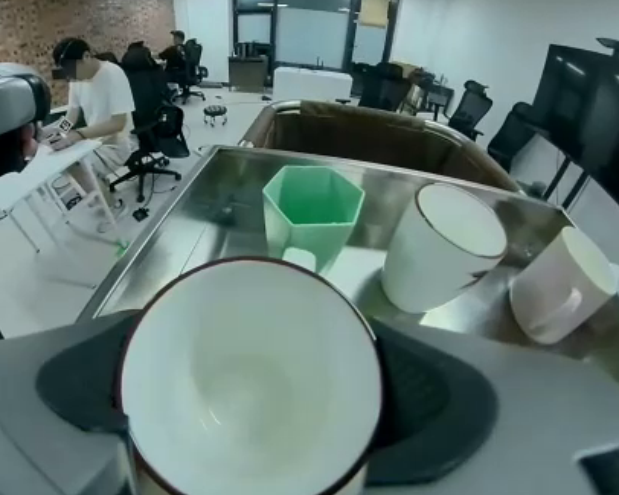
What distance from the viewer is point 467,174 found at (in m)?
0.407

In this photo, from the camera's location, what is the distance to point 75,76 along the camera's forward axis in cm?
61.6

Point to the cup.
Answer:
[250,402]

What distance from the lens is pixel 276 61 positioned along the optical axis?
12.740 feet

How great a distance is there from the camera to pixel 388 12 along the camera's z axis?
3066 millimetres

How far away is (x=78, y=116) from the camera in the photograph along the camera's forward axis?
876 millimetres

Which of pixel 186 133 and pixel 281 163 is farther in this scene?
pixel 186 133

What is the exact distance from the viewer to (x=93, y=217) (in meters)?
1.323

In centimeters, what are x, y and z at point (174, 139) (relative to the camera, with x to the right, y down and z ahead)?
(-102.9, -82.4, 144.7)

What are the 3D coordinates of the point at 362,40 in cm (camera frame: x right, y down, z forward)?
(128.0, -398.5, 352.4)

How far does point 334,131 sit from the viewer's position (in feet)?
1.532

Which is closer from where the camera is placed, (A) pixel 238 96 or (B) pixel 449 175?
(B) pixel 449 175

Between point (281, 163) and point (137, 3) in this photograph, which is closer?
point (281, 163)

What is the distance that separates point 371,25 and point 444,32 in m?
1.388

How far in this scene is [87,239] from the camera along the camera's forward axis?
1.196 meters

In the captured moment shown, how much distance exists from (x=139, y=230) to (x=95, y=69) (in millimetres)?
1120

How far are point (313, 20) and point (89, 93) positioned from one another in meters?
4.600

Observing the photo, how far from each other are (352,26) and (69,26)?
495.4 centimetres
